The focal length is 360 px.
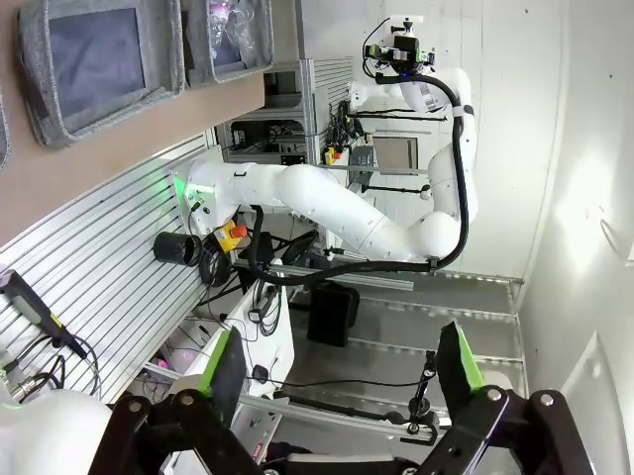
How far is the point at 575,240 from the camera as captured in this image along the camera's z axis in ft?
7.588

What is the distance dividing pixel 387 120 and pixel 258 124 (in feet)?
4.470

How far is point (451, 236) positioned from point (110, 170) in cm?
68.5

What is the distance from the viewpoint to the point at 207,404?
0.095 meters

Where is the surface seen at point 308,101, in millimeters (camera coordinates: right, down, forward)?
(-66, -744, 1802)

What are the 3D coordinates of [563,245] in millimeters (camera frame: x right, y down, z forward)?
(2029, 30, 2544)

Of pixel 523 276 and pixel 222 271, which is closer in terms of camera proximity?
pixel 222 271

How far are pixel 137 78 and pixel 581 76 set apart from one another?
3.054 meters

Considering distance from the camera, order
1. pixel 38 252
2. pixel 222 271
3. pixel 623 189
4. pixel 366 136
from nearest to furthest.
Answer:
1. pixel 38 252
2. pixel 222 271
3. pixel 623 189
4. pixel 366 136

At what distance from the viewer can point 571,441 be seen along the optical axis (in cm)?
6.7

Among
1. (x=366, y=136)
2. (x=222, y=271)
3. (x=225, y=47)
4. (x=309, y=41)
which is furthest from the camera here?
(x=309, y=41)

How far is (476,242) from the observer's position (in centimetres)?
351.0

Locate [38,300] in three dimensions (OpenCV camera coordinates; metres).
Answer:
(-0.511, 0.105, 0.500)

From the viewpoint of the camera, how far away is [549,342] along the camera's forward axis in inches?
99.59

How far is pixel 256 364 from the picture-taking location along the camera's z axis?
1.208m

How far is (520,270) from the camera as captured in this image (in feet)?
11.275

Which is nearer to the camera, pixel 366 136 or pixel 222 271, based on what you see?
pixel 222 271

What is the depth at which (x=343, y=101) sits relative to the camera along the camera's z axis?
7.617 feet

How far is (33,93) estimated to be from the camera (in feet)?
1.079

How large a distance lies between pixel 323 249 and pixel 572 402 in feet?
6.737

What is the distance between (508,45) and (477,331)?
2.708 m

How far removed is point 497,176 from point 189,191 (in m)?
3.033

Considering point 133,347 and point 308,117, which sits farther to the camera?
point 308,117
